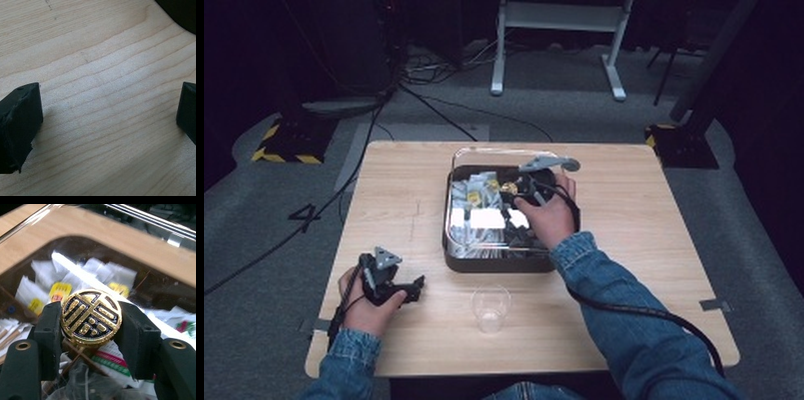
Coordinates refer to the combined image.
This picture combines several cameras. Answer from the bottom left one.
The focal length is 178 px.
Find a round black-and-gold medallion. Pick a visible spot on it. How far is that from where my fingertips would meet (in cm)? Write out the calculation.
Where the fingertips would meet: pixel (87, 312), depth ≈ 11.2 cm
Round black-and-gold medallion: pixel (91, 317), depth ≈ 9.1 cm
Ahead = object depth − fingertip depth = 9.1 − 11.2 = -2.1 cm
Right of the fingertips ≈ 0.0 cm
Down from the fingertips ≈ 0.1 cm
Total distance = √(ahead² + right² + down²) = √((-2.1)² + 0.0² + 0.1²) = 2.1 cm
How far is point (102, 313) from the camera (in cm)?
9.1
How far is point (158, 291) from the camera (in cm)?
21.0
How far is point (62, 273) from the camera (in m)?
0.227
